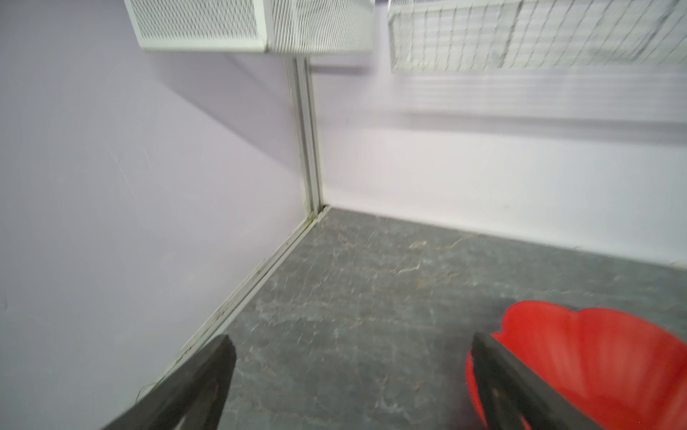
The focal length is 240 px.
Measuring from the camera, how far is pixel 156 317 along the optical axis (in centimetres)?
29.3

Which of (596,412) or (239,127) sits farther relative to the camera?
(239,127)

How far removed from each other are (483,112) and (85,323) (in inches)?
22.34

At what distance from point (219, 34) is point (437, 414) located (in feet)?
1.162

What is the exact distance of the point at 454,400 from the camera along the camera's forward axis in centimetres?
23.3

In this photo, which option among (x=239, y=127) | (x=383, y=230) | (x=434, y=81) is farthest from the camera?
(x=383, y=230)

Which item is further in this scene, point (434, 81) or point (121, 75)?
point (434, 81)

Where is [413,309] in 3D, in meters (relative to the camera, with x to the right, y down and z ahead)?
(0.090, 0.121, 0.320)

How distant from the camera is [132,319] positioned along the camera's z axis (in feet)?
0.886

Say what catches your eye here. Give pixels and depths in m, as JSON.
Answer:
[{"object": "fruit bowl", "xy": [595, 354], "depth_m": 0.239}]

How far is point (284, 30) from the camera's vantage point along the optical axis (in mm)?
190

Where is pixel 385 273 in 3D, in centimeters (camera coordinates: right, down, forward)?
(6.1, 9.0, 37.6)

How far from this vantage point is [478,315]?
0.308 metres

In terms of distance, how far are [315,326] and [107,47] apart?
0.341 metres

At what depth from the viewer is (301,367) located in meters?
0.265

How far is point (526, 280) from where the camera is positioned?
35.3 centimetres

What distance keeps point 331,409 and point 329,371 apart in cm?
3.4

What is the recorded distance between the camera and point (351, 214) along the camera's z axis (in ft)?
1.723
